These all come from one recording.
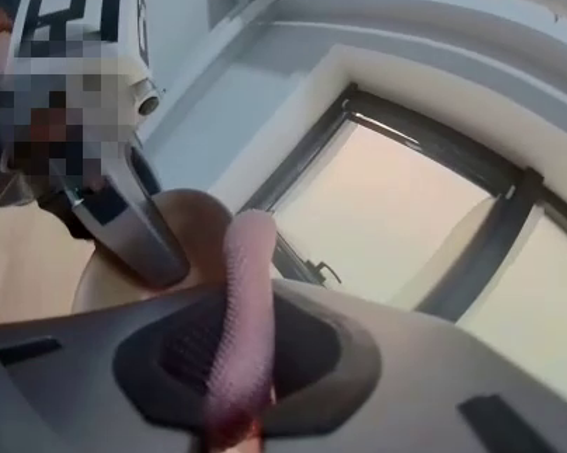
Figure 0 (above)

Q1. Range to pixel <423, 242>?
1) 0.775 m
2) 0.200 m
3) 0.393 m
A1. 1) 0.775 m

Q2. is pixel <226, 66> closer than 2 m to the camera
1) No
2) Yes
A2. 2) Yes

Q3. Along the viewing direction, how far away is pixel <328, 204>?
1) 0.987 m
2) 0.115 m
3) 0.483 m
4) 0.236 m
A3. 1) 0.987 m

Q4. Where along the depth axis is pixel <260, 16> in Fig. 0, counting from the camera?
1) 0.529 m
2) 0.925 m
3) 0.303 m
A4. 2) 0.925 m

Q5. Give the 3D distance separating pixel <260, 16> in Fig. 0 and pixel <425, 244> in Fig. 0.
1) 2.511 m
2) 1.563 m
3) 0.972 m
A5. 2) 1.563 m

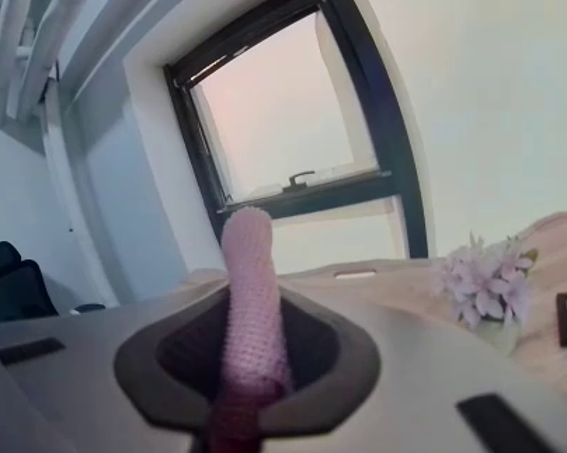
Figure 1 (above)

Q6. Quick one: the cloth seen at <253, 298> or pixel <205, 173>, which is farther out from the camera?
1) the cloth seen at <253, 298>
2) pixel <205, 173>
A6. 2) pixel <205, 173>

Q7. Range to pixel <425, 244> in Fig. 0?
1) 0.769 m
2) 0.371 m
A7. 1) 0.769 m

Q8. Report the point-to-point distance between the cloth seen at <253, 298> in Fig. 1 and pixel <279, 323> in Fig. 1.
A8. 0.016 m

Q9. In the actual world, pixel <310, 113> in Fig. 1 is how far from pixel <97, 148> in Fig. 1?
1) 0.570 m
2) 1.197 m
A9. 2) 1.197 m

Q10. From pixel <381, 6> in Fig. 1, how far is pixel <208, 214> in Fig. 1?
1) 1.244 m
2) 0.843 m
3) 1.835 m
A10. 1) 1.244 m

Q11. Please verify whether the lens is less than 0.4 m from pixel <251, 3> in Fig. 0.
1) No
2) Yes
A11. 1) No

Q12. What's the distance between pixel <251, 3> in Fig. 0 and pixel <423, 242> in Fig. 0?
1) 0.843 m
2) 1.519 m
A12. 2) 1.519 m

